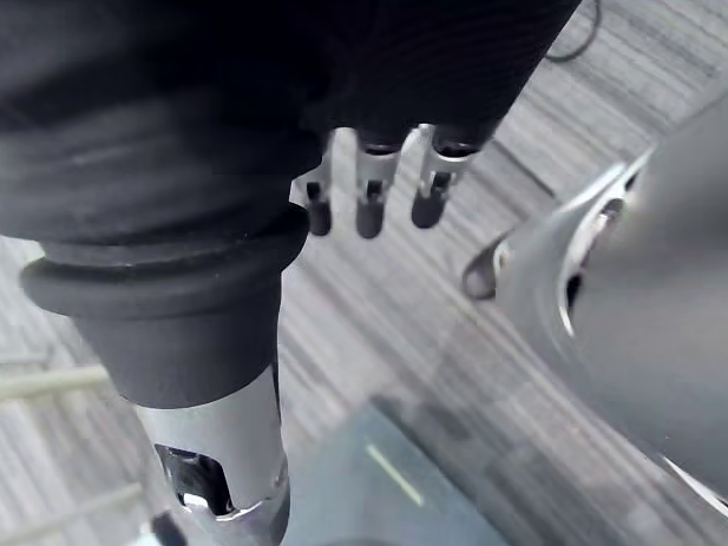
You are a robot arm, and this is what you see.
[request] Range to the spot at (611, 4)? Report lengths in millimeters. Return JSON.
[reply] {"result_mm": 568}
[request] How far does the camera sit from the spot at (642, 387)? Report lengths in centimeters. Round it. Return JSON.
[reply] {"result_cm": 15}
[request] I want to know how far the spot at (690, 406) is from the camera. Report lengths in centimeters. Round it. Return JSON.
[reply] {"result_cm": 13}
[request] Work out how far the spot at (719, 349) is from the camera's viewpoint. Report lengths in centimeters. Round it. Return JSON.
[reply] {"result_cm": 12}
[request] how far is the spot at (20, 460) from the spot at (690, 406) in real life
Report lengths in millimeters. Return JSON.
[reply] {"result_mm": 1522}
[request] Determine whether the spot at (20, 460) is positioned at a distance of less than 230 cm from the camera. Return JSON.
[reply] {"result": true}
